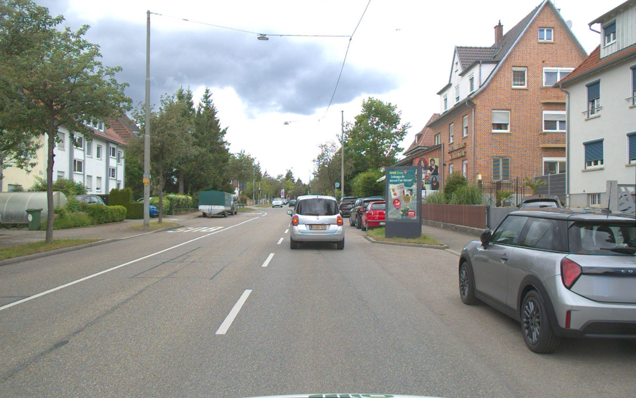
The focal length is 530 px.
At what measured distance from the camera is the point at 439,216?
27.3 metres

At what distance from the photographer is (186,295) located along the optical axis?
8.26 meters

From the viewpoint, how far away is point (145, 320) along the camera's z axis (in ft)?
21.8

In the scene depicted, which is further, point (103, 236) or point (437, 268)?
point (103, 236)

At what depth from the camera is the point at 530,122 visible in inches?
1450

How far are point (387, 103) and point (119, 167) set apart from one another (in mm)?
32891

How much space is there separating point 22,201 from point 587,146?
27.8m

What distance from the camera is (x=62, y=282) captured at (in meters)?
9.70

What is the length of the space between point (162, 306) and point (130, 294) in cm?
129

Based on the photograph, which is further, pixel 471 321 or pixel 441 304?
pixel 441 304

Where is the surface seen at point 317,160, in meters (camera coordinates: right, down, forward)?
(-0.66, -3.76, 60.08)

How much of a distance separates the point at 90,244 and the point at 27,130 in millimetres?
4052

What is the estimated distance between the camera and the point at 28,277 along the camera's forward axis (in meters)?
10.5

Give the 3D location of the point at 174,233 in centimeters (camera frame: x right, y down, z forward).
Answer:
(-656, 159, 2358)

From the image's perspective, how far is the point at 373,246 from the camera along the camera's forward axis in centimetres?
1708

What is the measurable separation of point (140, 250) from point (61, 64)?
5959 millimetres

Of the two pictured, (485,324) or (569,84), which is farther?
(569,84)

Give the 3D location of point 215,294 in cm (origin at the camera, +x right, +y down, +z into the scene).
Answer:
(-170, 147, 841)

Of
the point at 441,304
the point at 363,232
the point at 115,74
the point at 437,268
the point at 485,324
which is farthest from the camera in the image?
the point at 363,232

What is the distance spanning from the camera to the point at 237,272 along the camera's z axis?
11.0m

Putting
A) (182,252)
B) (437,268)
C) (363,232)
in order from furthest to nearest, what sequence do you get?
1. (363,232)
2. (182,252)
3. (437,268)

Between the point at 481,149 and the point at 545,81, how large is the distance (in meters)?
6.40

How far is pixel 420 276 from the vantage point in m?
10.6
